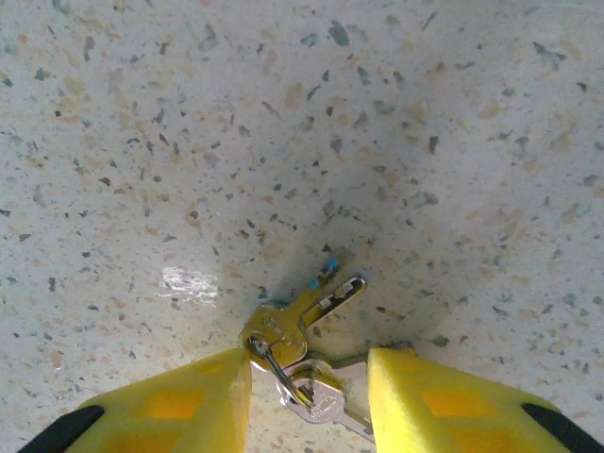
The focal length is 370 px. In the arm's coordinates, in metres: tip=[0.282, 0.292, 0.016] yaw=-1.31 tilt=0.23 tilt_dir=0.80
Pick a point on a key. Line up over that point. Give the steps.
Key: at (283, 330)
Going straight down, the gripper lands at: (310, 359)
Error right in the image ≈ -0.006 m
Error up in the image ≈ 0.009 m
Image right, in the arm's axes = (cos(yaw), sin(yaw)) = (cos(-1.31), sin(-1.31)) = (0.258, -0.966)
Image up, in the arm's axes = (-sin(yaw), cos(yaw)) = (0.966, 0.258)
Move = error right × image right + error up × image up = -0.006 × (0.258, -0.966) + 0.009 × (0.966, 0.258) = (0.007, 0.008) m
Goal = tip + move = (0.282, 0.292) + (0.007, 0.008) = (0.289, 0.300) m
Length of the move = √(0.007² + 0.008²) = 0.011 m
Lined up before moving (within 0.02 m)? 0.011 < 0.02, so yes
